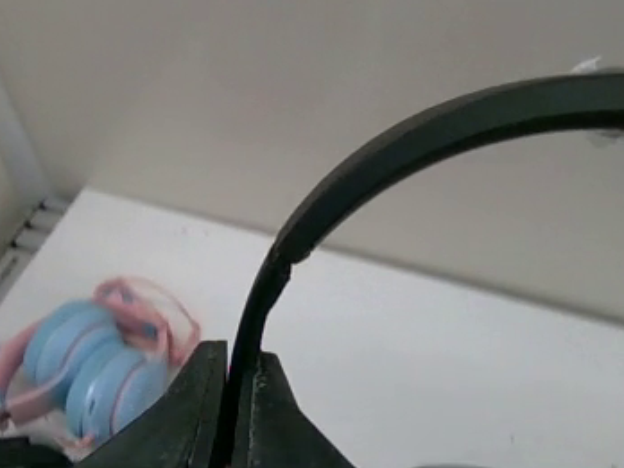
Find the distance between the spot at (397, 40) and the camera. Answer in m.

About 0.517 m.

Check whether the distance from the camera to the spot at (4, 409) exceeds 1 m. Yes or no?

No.

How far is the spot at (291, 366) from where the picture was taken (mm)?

About 626 mm.

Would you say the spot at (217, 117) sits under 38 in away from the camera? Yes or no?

Yes.

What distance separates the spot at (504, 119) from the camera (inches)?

About 4.6 in.

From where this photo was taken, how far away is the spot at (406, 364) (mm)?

About 630 mm.

